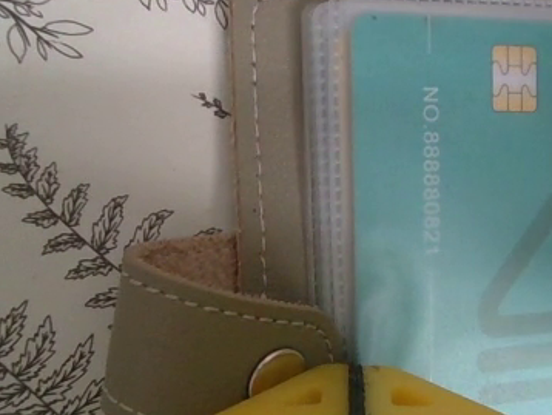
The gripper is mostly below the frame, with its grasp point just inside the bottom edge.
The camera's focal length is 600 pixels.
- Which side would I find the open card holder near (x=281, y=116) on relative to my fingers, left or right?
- Left
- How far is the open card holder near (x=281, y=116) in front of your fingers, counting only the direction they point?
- 2.2 cm
